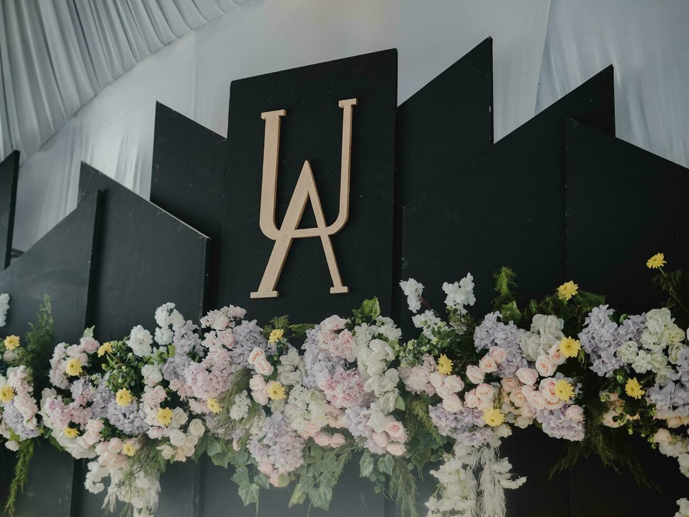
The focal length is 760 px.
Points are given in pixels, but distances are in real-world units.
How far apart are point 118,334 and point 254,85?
5.08 feet

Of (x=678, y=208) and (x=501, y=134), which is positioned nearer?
(x=678, y=208)

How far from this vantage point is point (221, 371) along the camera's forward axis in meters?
3.55

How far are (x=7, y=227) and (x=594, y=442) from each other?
386 centimetres

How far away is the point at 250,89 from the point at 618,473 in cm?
265

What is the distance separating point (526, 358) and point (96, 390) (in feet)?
7.22

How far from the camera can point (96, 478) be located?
376 centimetres

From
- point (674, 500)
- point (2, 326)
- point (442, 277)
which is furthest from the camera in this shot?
point (2, 326)

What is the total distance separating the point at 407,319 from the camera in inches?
139

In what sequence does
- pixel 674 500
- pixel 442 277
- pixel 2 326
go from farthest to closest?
pixel 2 326, pixel 442 277, pixel 674 500

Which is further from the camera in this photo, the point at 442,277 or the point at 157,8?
the point at 157,8

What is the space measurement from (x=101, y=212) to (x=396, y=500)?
239 cm

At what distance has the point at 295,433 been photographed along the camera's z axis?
11.1 feet

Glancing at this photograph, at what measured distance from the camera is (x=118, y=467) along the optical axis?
3.72 m

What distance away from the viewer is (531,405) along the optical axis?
2.92 m

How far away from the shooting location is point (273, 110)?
4031mm

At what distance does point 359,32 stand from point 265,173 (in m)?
1.05

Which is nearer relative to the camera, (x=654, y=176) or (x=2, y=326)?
(x=654, y=176)

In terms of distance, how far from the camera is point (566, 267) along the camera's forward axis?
320 centimetres

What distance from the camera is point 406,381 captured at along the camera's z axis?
3.20 meters

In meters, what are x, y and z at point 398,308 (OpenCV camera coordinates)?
(0.26, 0.24, 3.58)

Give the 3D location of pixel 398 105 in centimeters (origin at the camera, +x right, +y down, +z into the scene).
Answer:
(28, -80, 394)

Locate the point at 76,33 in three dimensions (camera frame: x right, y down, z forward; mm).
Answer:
(-1734, -1453, 4883)
